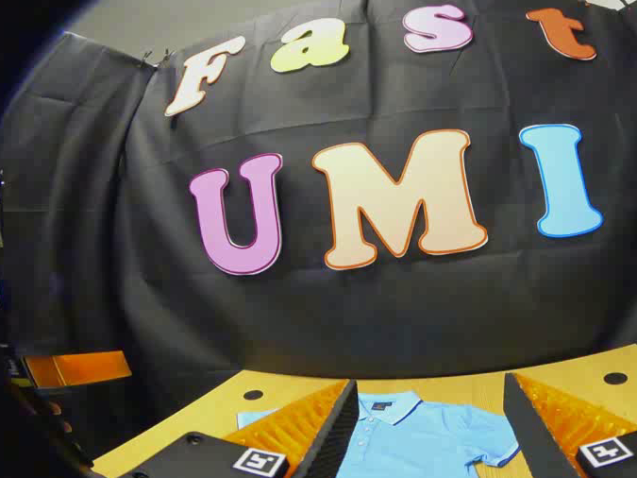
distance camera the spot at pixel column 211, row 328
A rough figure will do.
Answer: approx. 76 cm
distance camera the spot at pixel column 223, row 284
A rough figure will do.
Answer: approx. 75 cm
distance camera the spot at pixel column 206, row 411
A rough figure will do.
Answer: approx. 58 cm
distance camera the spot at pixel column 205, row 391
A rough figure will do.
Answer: approx. 76 cm
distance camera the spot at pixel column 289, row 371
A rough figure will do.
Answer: approx. 73 cm
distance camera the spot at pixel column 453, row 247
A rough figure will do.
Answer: approx. 57 cm
